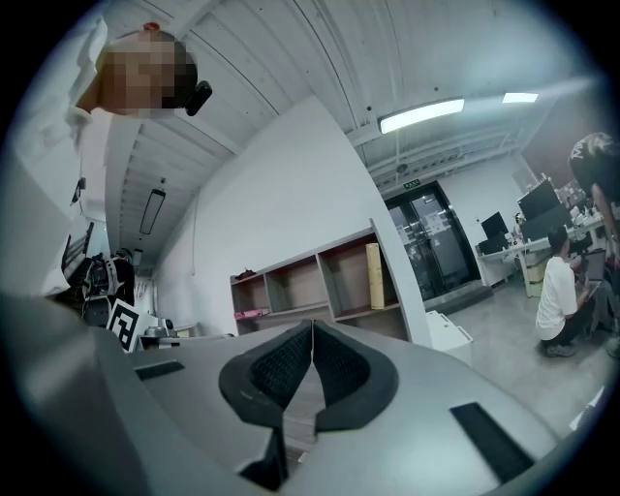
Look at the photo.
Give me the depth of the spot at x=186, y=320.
Approximately 1414 mm
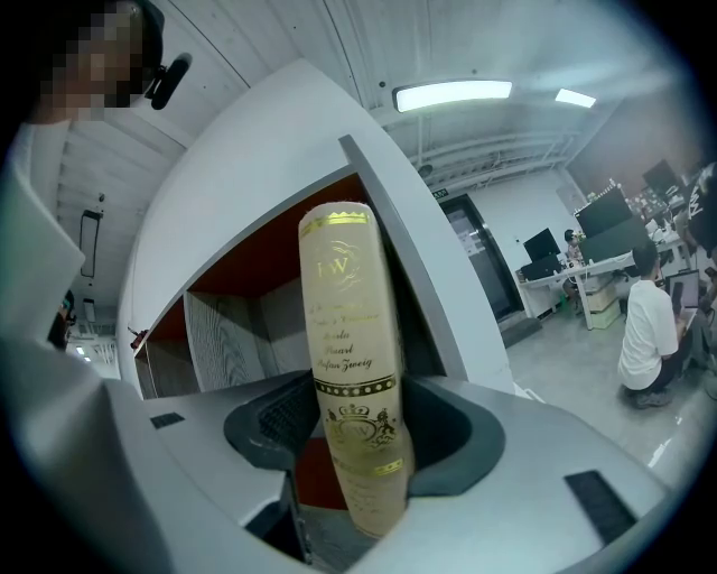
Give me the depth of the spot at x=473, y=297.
Approximately 194 mm
